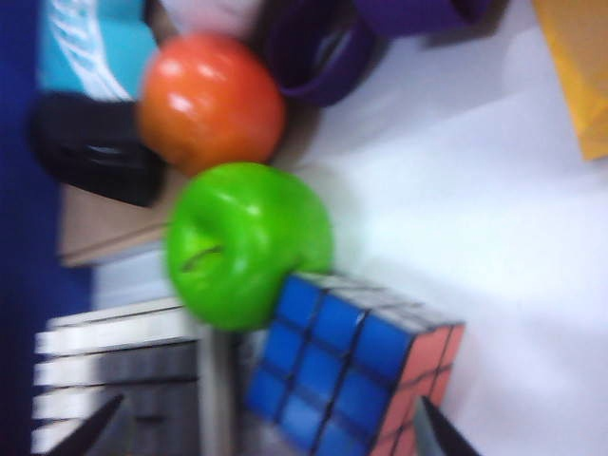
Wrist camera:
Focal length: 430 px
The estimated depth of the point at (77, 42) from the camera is 11.4 in.
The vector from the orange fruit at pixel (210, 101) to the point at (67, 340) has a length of 7.0 in.
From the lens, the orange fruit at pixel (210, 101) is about 8.1 in away.
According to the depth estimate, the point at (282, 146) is 10.4 in from the camera.
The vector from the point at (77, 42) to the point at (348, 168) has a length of 8.1 in.
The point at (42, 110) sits 10.6 in from the camera.
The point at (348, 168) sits 9.1 in from the camera.
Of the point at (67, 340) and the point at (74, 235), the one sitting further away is the point at (74, 235).
